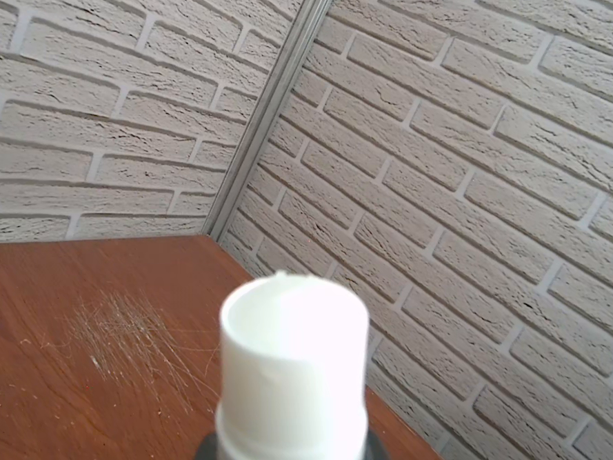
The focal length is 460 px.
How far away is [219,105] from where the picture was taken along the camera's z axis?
752 millimetres

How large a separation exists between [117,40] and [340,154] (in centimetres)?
37.4

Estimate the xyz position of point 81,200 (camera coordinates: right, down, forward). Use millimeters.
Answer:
(-320, -41, 645)

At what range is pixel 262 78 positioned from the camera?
2.605 feet

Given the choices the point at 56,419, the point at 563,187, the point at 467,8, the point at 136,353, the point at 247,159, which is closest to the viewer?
the point at 56,419

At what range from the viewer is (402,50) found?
2.312 feet

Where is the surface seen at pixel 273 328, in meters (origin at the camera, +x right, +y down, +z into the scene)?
(-0.005, 0.013, 0.071)

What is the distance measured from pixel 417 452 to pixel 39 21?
657mm

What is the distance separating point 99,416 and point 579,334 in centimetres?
55.8

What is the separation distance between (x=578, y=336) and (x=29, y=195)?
0.713 meters

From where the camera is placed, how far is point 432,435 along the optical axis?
0.709 metres

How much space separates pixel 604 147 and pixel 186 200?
62.5 cm

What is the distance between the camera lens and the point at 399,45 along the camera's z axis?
0.708 metres

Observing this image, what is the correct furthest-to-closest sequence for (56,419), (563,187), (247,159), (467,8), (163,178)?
(247,159) > (163,178) > (467,8) > (563,187) > (56,419)

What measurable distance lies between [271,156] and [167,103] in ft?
0.736

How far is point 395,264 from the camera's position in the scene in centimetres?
72.5

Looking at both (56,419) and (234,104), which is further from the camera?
(234,104)

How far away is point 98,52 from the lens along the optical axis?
0.549 meters

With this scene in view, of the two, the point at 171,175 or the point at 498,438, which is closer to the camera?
the point at 498,438

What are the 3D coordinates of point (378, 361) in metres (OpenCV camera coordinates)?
(0.109, 0.187, 0.745)

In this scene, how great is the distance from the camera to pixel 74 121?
57.4 cm

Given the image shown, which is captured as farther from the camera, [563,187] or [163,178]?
[163,178]

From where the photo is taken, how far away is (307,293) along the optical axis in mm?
78
